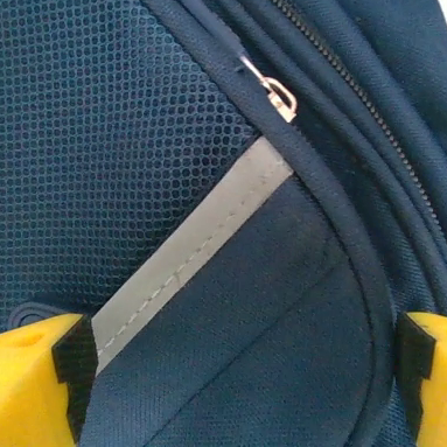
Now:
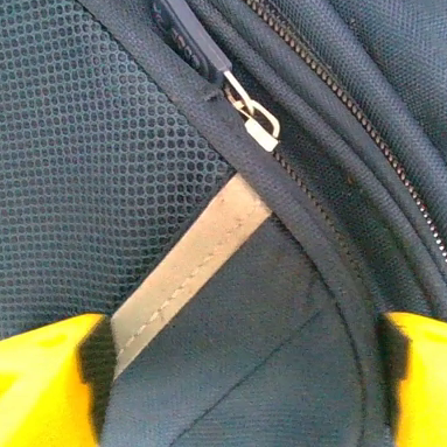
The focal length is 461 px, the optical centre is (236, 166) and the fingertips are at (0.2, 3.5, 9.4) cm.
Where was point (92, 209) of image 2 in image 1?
[115, 175]
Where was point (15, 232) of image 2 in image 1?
[35, 200]
